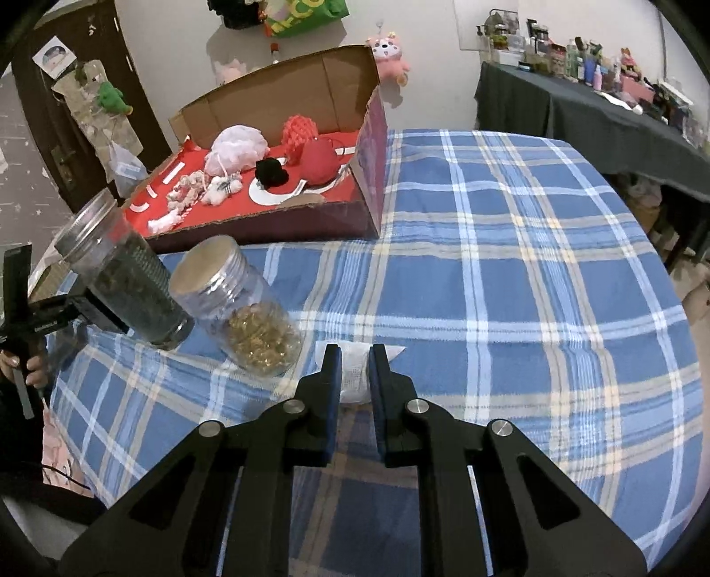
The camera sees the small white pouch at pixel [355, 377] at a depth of 133 mm.
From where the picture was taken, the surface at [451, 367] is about 133 mm away.
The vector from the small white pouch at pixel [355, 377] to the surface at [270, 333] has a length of 50 mm.
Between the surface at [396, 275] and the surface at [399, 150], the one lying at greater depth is the surface at [399, 150].
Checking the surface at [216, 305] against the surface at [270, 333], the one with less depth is the surface at [216, 305].
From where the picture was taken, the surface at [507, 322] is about 141 mm away.
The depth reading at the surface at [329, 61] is 291 mm.
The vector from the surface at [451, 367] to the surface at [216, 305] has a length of 119 mm.
